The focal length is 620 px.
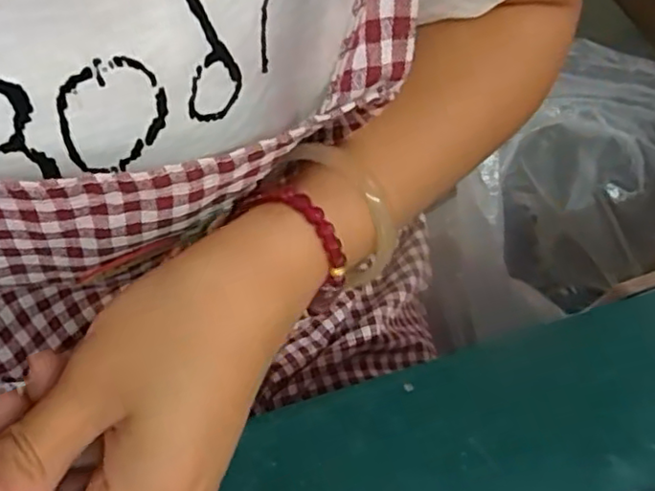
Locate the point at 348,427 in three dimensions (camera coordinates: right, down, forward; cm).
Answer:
(1.0, 8.5, 28.3)

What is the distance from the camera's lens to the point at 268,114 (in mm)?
223

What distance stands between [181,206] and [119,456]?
0.264ft

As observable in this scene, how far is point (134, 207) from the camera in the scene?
196 mm

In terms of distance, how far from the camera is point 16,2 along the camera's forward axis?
0.16 meters

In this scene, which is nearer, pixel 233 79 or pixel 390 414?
pixel 233 79

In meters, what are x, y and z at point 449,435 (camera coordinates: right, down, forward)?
(0.058, 0.090, 0.287)

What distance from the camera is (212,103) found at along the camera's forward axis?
19.8 centimetres

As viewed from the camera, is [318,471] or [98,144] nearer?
[98,144]

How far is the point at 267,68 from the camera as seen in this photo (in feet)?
0.69

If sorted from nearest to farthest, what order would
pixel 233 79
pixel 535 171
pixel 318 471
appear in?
1. pixel 233 79
2. pixel 318 471
3. pixel 535 171

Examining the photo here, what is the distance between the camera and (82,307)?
27.6cm

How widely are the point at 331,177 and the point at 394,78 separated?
0.139 feet

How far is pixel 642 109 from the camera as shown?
64.6cm

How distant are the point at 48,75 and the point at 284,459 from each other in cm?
18.6

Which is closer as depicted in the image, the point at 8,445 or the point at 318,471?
the point at 8,445

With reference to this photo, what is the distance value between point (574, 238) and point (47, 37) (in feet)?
2.34

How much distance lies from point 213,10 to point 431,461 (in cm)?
21.1

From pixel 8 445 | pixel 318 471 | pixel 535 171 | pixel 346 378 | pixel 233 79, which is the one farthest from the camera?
pixel 535 171

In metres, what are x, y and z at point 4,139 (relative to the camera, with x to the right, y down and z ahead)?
(-0.095, -0.031, 0.182)

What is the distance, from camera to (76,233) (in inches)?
7.88

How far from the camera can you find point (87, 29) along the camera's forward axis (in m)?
0.17
